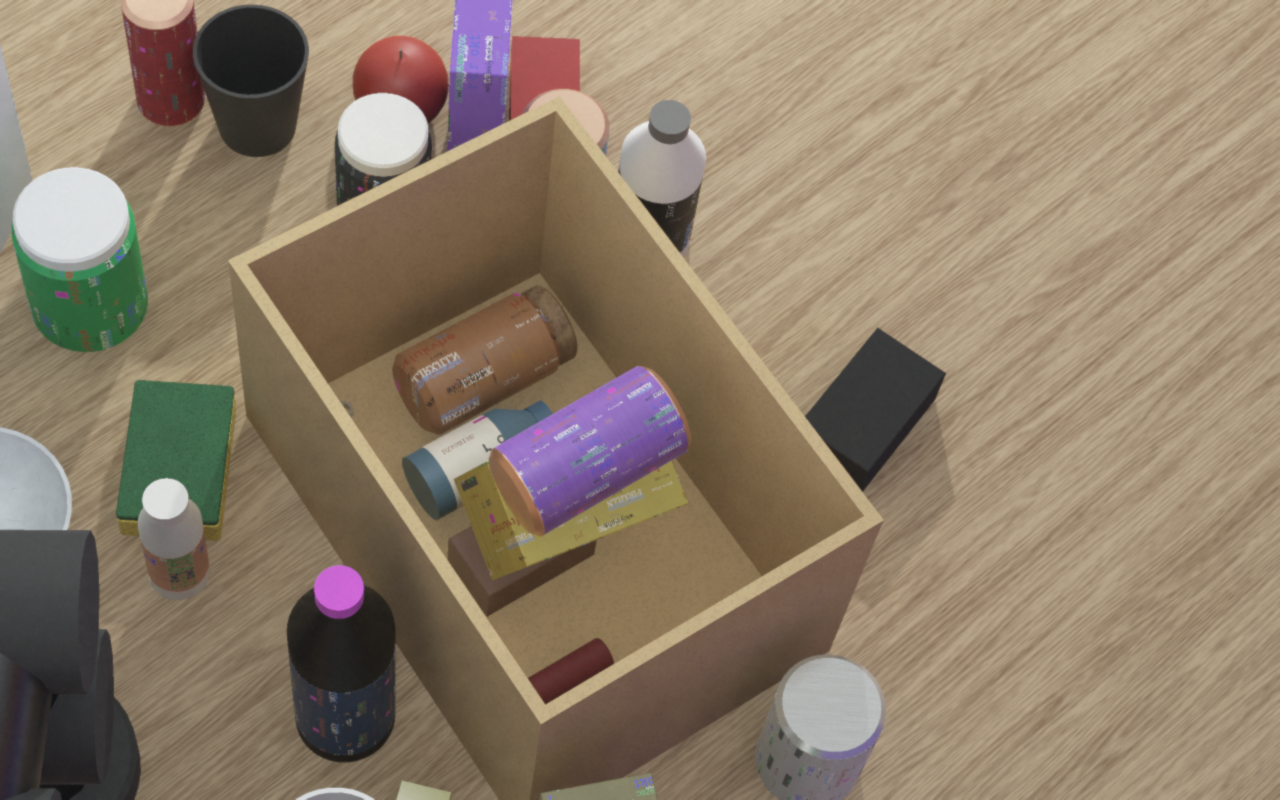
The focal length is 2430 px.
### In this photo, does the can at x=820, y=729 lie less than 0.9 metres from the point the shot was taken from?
no

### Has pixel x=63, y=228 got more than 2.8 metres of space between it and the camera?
no

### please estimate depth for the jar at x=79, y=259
1.69 metres

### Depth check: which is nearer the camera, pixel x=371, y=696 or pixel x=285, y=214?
pixel x=371, y=696

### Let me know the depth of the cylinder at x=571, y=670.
1.69 metres

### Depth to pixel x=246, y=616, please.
1.72 metres

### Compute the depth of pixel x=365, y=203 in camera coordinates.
1.63 metres

